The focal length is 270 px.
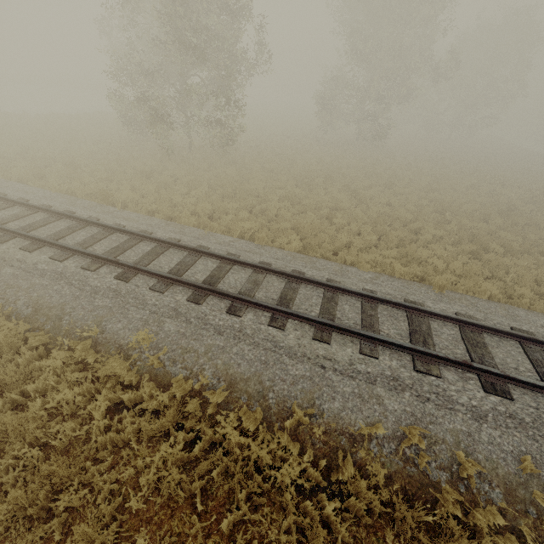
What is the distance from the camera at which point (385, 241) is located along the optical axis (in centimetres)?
1172

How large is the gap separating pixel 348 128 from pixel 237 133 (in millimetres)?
26961

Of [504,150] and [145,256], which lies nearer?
[145,256]

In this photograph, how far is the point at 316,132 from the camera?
3297 centimetres

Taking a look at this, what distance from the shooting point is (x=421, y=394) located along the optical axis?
5.52 m

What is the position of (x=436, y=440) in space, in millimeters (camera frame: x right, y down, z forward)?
(2945, 3022, 4871)

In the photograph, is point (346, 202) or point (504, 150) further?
point (504, 150)

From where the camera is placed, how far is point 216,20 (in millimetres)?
13922

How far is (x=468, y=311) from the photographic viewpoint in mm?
7777

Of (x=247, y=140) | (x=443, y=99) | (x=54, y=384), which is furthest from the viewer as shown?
(x=443, y=99)

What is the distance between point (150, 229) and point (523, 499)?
36.8ft

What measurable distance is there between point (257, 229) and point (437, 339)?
7.63 m

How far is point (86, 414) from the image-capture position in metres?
5.12

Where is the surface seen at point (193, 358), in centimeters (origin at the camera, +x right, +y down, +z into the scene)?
(-166, 182, 574)

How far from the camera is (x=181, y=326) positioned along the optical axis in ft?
20.9

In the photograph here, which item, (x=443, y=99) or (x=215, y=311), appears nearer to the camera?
(x=215, y=311)

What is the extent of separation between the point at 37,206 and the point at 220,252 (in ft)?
22.4

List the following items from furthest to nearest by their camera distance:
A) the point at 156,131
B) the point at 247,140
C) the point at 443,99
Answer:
1. the point at 443,99
2. the point at 247,140
3. the point at 156,131

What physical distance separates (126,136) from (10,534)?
75.7 ft

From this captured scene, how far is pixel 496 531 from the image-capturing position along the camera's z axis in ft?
14.0

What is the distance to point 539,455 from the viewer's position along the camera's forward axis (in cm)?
485
